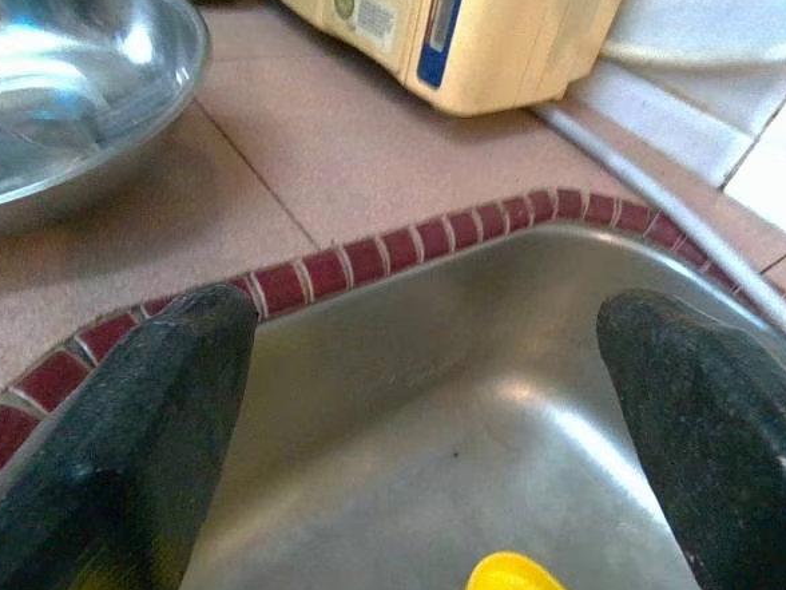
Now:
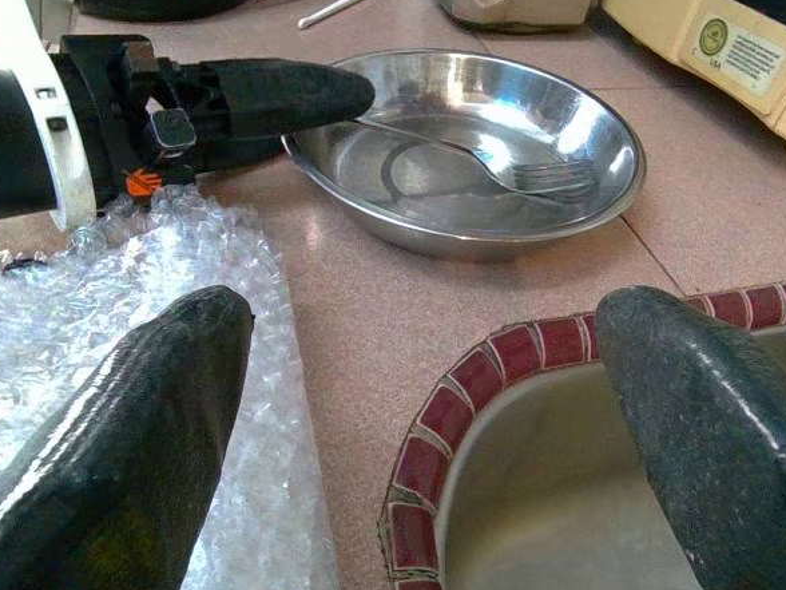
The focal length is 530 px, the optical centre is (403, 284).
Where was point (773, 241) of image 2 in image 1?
[410, 187]
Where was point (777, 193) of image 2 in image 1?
[418, 144]
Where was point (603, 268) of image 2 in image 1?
[234, 234]
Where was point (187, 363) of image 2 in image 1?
on the gripper
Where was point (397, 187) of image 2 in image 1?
out of view
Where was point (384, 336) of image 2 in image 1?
out of view
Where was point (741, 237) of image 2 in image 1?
[381, 187]
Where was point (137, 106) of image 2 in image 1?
out of view
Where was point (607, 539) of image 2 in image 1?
[325, 513]
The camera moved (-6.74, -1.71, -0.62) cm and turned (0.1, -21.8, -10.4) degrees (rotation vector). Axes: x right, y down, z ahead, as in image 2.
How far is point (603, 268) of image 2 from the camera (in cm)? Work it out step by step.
Match in image 1: (234, 234)
Lens distortion: small
Corrected for the turn = (234, 234) rotated by (-0.1, 21.8, 10.4) degrees = (451, 227)
Parallax in x = 451 − 603 = -152 px
Pixels from centre = 451 − 403 = 48 px
Depth = (focal length × move right − pixels from centre × move ahead) ÷ parallax = (530 × (-6.74) − 48 × (-0.62)) ÷ (-152) = (-3572.2 − (-29.76)) ÷ (-152) = -3542.44 ÷ (-152) = 23.3 cm
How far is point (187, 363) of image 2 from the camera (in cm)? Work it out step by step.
Match in image 1: it moves with the camera, so can't triangulate
Depth by eye ≈ 7.2 cm
